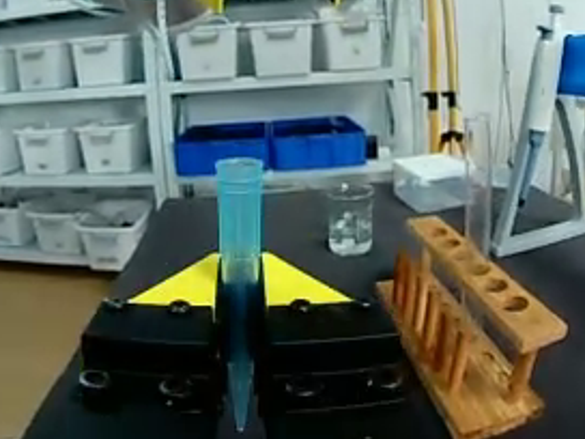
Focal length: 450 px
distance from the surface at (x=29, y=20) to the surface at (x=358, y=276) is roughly 2.31 meters
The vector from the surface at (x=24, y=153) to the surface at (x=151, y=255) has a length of 1.75 meters.
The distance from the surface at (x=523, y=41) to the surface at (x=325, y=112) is 1.41 meters.
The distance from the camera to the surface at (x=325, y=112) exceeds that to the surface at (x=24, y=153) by 0.57 meters.
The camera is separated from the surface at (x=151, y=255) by 0.63 meters.
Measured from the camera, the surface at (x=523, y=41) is 2.50 meters away.
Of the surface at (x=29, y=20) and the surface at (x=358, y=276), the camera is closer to the surface at (x=358, y=276).
